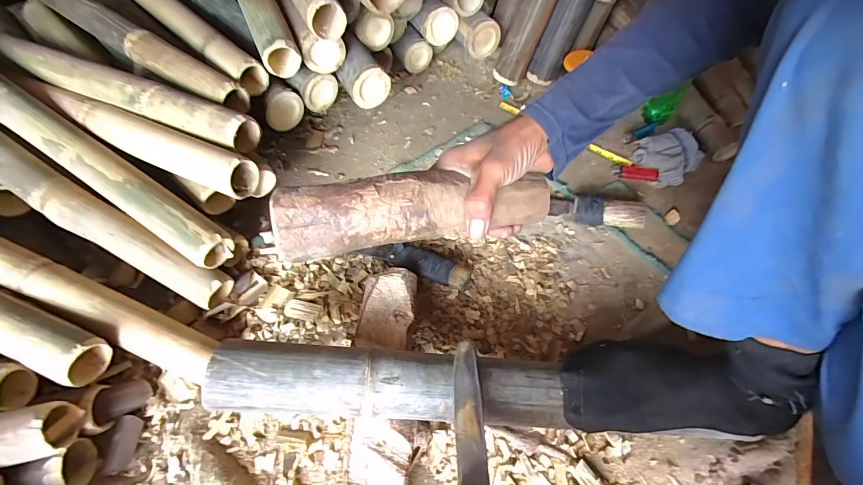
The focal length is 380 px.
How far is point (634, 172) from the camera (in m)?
0.71
